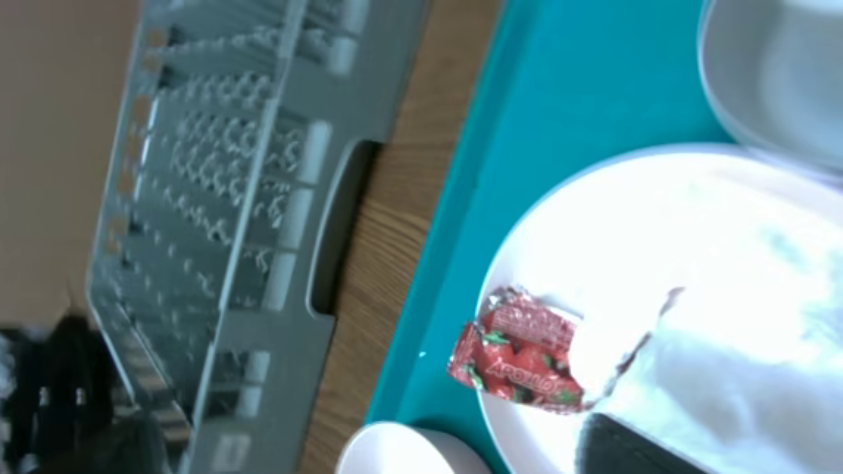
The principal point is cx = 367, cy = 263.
> The red wrapper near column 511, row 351's position minus the fingertip position, in camera axes x right, y forward, z up, units of inches: what is it?
2.9, 5.9, -0.4
